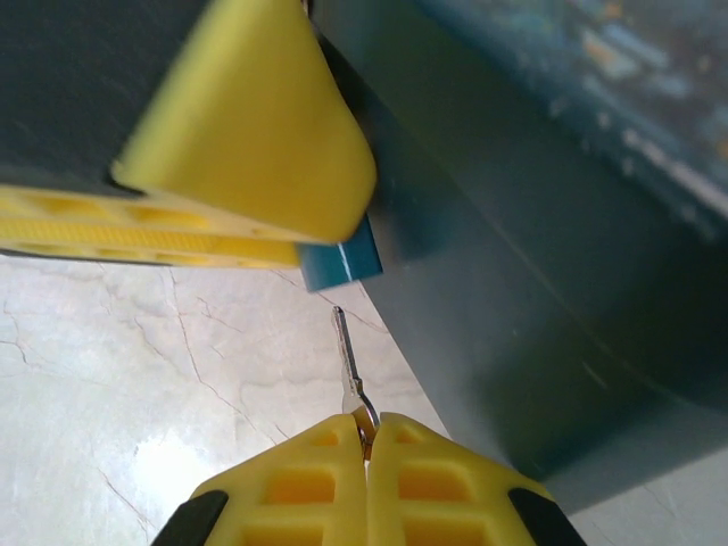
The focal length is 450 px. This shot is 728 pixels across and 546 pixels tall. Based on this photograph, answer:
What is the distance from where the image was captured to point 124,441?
0.554 ft

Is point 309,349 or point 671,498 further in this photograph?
point 309,349

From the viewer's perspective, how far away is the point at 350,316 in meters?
0.165

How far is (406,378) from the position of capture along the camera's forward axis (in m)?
0.153

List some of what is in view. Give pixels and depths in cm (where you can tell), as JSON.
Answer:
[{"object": "padlock", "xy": [339, 264], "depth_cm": 8.0}, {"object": "key", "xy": [346, 358]}]

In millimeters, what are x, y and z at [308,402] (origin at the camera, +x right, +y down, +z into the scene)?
(-18, 45, 158)

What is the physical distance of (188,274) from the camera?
0.621 feet

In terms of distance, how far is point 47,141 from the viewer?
0.159 feet

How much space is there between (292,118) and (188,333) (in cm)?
13.8

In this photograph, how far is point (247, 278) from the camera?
0.596 ft

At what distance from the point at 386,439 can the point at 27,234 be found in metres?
0.071

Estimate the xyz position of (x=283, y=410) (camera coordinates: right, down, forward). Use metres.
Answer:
(-0.027, 0.048, 0.159)

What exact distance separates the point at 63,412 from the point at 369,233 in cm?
16.9

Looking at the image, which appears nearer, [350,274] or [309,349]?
[350,274]

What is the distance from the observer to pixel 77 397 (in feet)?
0.592

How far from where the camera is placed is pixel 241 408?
16.3 cm

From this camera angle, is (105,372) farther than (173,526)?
Yes

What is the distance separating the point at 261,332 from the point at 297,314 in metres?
0.016
